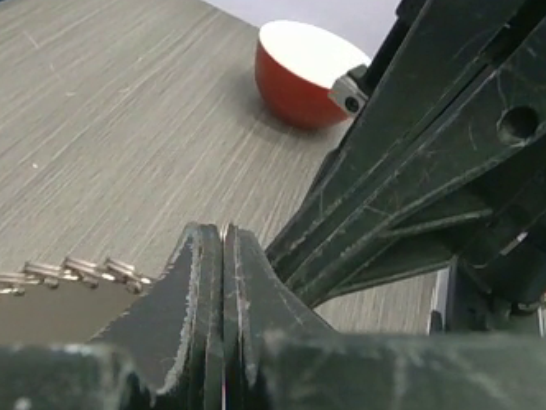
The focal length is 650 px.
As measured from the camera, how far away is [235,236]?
0.447 feet

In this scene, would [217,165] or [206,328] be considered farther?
[217,165]

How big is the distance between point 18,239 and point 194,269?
29.5 cm

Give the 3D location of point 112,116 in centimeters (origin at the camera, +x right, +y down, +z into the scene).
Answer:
(-12.6, -7.0, 49.9)

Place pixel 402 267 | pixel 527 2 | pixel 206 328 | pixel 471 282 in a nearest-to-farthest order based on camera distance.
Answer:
1. pixel 206 328
2. pixel 527 2
3. pixel 402 267
4. pixel 471 282

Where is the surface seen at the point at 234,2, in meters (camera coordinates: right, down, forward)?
(-0.046, -0.239, 0.749)

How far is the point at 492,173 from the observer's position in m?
0.184

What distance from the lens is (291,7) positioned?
0.735 m

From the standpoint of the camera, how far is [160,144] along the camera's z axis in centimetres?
49.8

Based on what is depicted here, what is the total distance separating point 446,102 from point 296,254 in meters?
0.052

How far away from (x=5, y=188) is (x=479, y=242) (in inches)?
12.02

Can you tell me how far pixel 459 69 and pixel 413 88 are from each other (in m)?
0.012

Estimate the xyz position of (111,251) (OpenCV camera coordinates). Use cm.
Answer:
(-10.0, 2.8, 39.7)

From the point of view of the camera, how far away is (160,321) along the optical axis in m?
0.090

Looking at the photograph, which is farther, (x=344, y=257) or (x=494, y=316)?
(x=494, y=316)

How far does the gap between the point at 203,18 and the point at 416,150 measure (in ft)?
1.887

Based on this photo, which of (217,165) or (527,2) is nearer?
(527,2)

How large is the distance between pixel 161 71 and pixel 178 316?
51.0cm

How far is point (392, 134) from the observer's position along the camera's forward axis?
16.0 cm

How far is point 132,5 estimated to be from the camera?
0.651 m

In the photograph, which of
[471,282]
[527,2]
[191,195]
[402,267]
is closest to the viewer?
[527,2]

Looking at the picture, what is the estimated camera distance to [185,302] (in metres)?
0.098

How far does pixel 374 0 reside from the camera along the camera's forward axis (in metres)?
0.704
